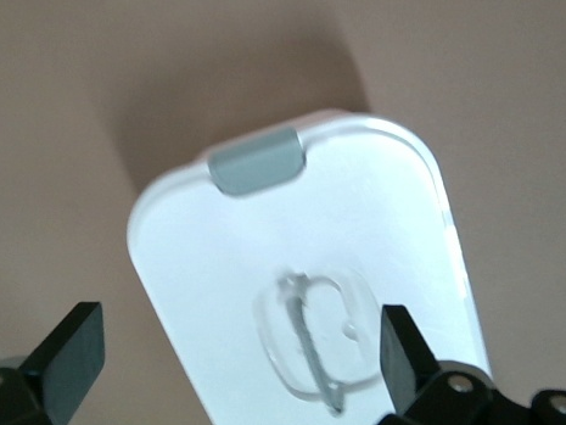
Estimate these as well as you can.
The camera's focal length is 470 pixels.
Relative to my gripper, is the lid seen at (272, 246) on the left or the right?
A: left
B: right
B
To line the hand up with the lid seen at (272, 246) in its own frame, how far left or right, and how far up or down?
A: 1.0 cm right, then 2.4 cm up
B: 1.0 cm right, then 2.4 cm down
B
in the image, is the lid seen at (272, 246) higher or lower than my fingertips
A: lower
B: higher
B
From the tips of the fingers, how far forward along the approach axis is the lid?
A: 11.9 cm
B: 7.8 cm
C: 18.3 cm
C
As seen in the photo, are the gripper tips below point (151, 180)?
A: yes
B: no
A
